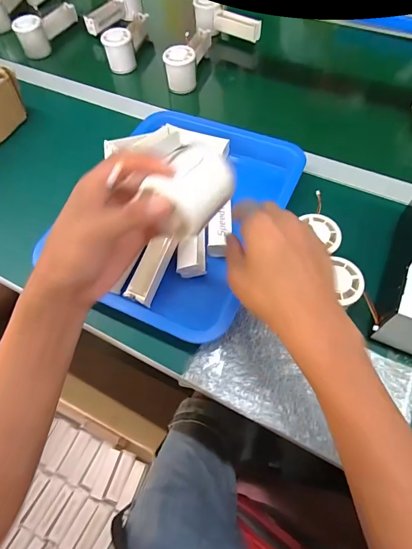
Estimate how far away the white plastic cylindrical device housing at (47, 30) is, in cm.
75.5
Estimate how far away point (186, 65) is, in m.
0.621
